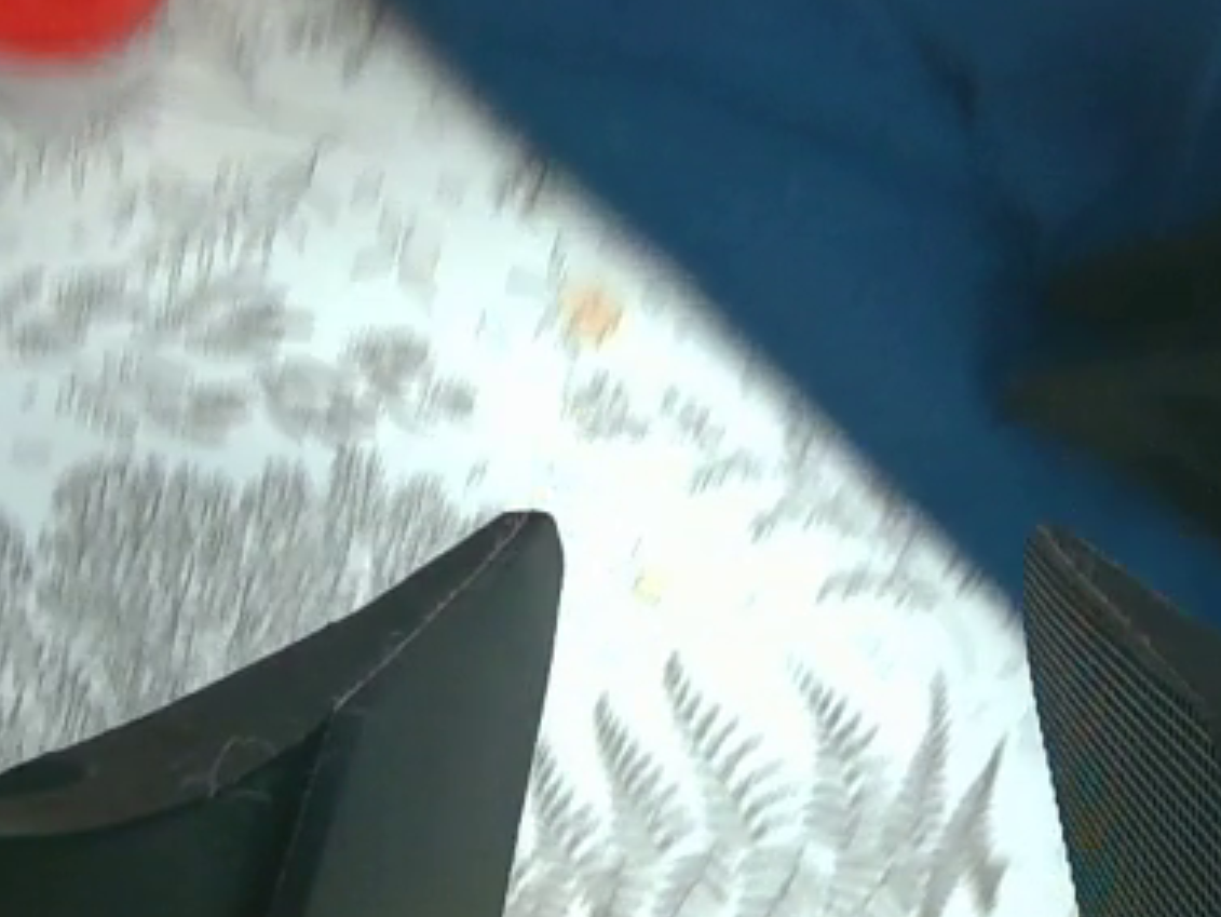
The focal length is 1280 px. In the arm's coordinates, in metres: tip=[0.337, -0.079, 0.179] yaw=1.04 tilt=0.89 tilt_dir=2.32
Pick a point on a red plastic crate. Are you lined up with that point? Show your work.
Red plastic crate: at (63, 8)
Where the gripper would land if lowered straight down: (556, 445)
Error right in the picture ≈ -0.089 m
Error up in the picture ≈ 0.074 m
Picture right, in the arm's axes = (cos(yaw), sin(yaw)) = (cos(1.04), sin(1.04)) = (0.506, 0.862)
Picture up, in the arm's axes = (-sin(yaw), cos(yaw)) = (-0.862, 0.506)
Move = error right * picture right + error up * picture up = -0.089 * (0.506, 0.862) + 0.074 * (-0.862, 0.506) = (-0.109, -0.039) m
New position = tip + move = (0.337, -0.079) + (-0.109, -0.039) = (0.228, -0.118) m
Length of the move = sqrt((-0.109)^2 + (-0.039)^2) = 0.116 m
Lined up (within 0.02 m)? 0.116 >= 0.02, so no
